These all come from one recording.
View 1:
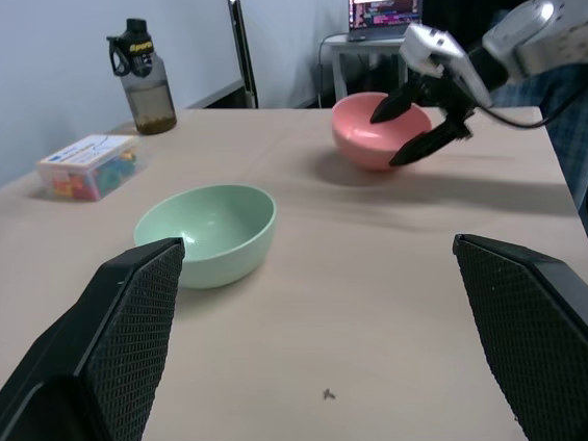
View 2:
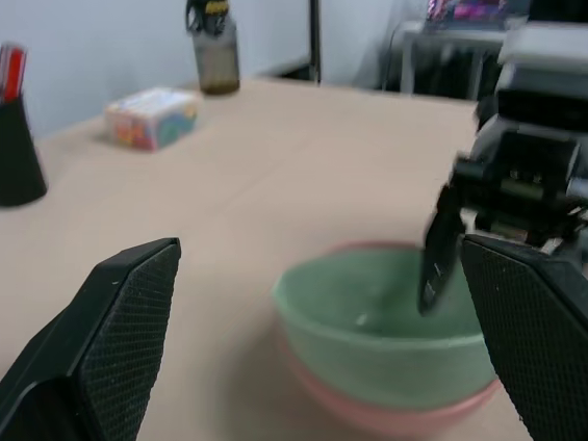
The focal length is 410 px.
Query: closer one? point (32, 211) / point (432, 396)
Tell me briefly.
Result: Point (432, 396), by the look of it.
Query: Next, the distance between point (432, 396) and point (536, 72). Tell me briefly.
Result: About 146 mm, straight-line.
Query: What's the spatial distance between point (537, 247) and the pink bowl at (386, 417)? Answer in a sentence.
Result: I'd say 113 mm.
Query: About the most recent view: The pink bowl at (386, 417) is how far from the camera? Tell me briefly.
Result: Approximately 189 mm.
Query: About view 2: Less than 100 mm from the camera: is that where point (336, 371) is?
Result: No.
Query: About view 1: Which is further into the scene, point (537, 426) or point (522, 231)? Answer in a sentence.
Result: It would be point (522, 231).
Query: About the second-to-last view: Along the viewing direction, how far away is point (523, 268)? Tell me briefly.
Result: About 76 mm from the camera.
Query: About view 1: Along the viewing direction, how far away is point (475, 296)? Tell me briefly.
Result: Somewhere near 97 mm.
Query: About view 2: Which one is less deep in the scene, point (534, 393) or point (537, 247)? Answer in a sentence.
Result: Point (534, 393) is closest.
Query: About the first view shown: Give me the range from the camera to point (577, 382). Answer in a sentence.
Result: The camera is 63 mm from point (577, 382).
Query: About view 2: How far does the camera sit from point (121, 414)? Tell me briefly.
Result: Estimated at 67 mm.
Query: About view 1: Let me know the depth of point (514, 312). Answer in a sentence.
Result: That's 79 mm.
